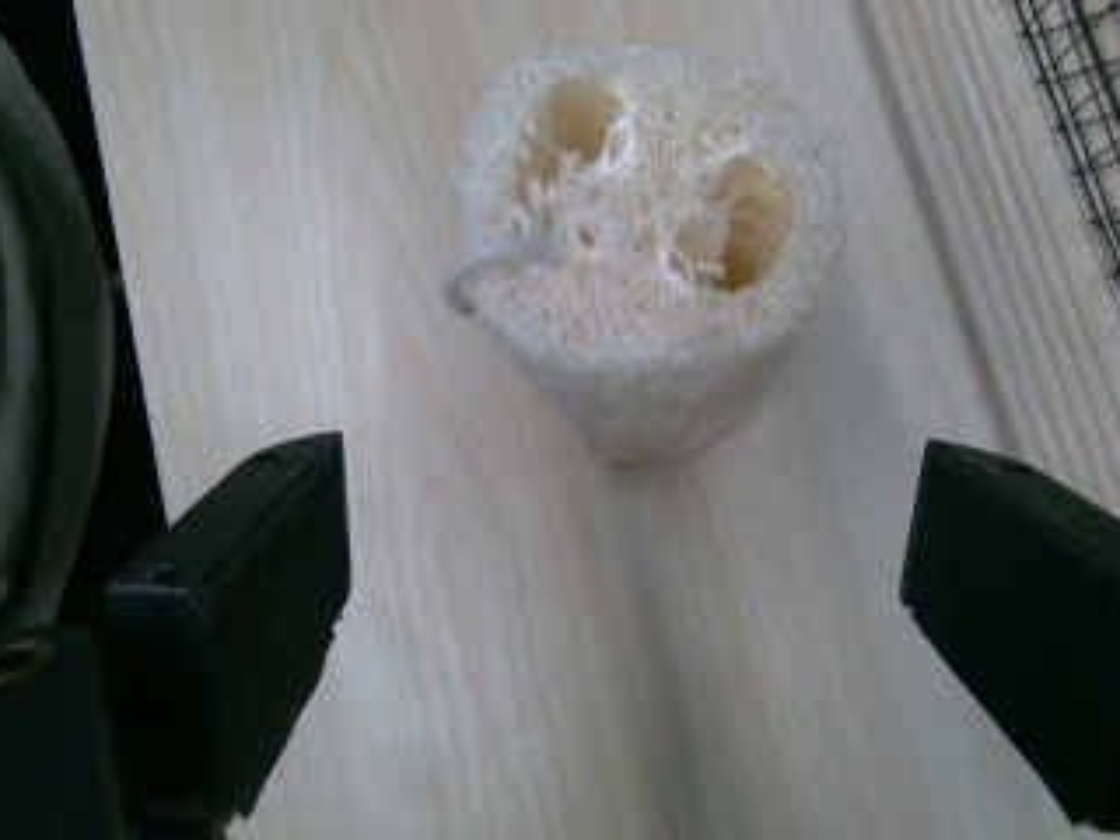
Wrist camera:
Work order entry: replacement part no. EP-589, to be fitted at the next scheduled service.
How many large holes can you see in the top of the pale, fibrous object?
Two
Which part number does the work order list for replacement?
EP-589
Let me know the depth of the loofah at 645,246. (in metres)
0.110 m
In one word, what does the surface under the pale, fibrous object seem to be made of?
Wood
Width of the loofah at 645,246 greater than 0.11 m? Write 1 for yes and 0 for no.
0
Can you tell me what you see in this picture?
A piece of pale, fibrous loofah is on a light wood-grain surface between two black gripper jaws, with part of a black wire mesh at the upper right and some greyish material along the left edge.
